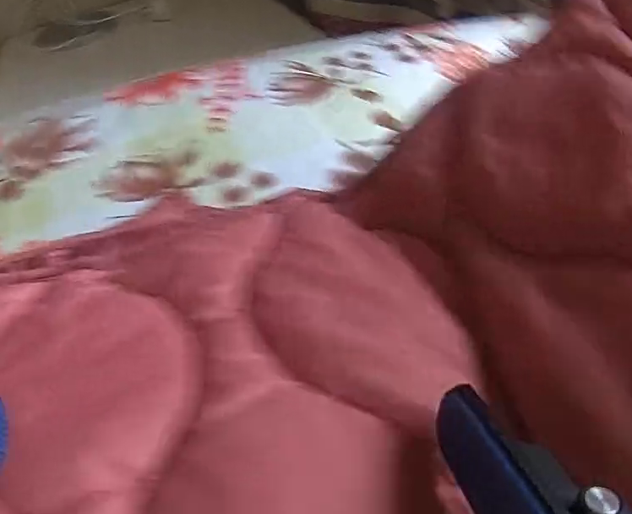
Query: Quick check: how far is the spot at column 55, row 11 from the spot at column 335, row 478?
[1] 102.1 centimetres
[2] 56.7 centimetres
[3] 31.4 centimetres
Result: 1
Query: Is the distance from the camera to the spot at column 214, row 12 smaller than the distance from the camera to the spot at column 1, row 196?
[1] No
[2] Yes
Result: 1
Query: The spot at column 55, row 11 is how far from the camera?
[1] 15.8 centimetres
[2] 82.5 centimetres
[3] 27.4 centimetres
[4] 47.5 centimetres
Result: 2
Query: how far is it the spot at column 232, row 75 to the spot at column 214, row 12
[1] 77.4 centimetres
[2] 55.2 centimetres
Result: 2
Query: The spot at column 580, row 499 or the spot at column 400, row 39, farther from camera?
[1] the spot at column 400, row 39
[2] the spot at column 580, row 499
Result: 1
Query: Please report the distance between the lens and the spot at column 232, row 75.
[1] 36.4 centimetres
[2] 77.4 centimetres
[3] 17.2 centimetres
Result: 1
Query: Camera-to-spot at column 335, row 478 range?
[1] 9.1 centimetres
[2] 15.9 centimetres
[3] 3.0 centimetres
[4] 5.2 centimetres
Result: 1
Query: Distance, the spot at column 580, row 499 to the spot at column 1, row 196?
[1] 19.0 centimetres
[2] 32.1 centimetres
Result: 2
